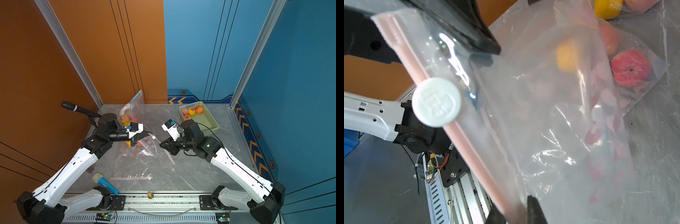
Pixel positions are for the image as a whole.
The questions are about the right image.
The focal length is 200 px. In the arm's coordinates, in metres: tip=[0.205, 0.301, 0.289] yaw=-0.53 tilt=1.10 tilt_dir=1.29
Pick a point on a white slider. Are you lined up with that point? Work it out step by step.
White slider: at (437, 102)
Going straight down, the gripper lands at: (516, 208)
Gap right in the picture ≈ 0.000 m
Gap up in the picture ≈ 0.022 m
Picture right, in the arm's axes = (cos(yaw), sin(yaw)) = (cos(-0.53), sin(-0.53)) = (0.863, -0.506)
Picture up, in the arm's axes = (-sin(yaw), cos(yaw)) = (0.506, 0.863)
Move = gap right × picture right + gap up × picture up = 0.000 × (0.863, -0.506) + 0.022 × (0.506, 0.863) = (0.011, 0.019) m
New position = tip + move = (0.205, 0.301) + (0.011, 0.019) = (0.216, 0.320) m
Distance to move = √(0.011² + 0.019²) = 0.022 m
Lined up (within 0.02 m)? 0.022 ≥ 0.02, so no
